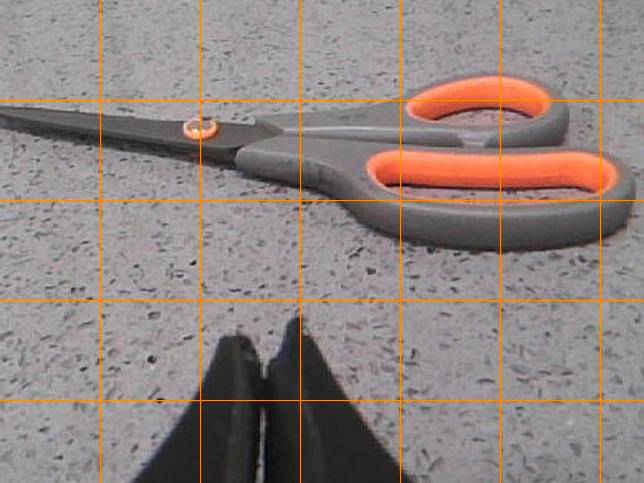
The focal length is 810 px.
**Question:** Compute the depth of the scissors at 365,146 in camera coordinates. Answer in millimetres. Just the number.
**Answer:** 233

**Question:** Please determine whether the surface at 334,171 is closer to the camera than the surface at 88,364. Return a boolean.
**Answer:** false

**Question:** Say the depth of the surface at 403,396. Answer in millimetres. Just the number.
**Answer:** 177

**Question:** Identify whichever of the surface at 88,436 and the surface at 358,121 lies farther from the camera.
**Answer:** surface at 358,121

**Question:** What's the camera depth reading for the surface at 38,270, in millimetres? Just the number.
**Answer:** 209

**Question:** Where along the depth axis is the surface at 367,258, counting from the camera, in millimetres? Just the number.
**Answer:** 211

